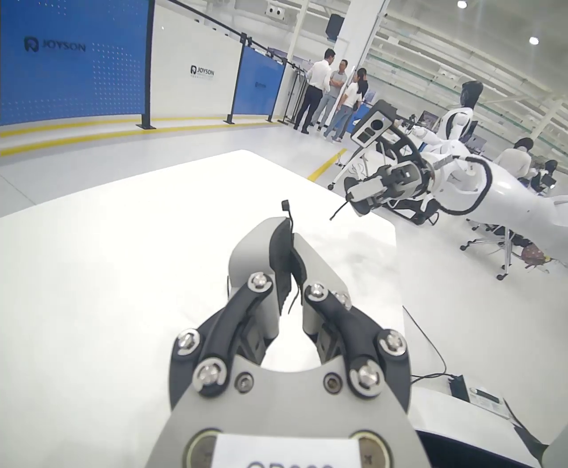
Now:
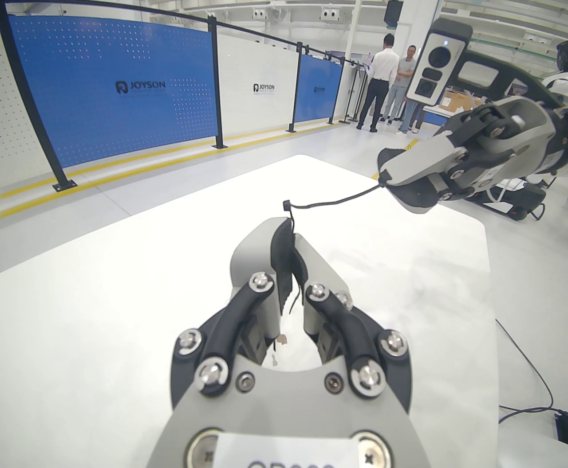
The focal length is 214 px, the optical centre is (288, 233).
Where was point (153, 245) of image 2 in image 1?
[86, 237]
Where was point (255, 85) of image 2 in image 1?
[193, 67]
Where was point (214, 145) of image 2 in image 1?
[140, 124]
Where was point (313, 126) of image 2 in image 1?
[252, 121]
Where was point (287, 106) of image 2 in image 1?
[226, 96]
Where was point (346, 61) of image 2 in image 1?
[288, 63]
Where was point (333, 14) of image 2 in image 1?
[278, 12]
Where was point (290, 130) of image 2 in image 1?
[228, 121]
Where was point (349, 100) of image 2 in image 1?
[289, 102]
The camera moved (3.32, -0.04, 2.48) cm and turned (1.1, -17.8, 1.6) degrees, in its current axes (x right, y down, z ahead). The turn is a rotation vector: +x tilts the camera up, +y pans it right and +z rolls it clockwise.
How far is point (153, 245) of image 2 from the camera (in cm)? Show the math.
Same point in image 1: (86, 237)
Lens distortion: too large to triangulate
Estimated depth ≈ 34.5 cm
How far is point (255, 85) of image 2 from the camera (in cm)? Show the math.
Same point in image 1: (193, 67)
Lens distortion: too large to triangulate
Estimated depth ≈ 248.1 cm
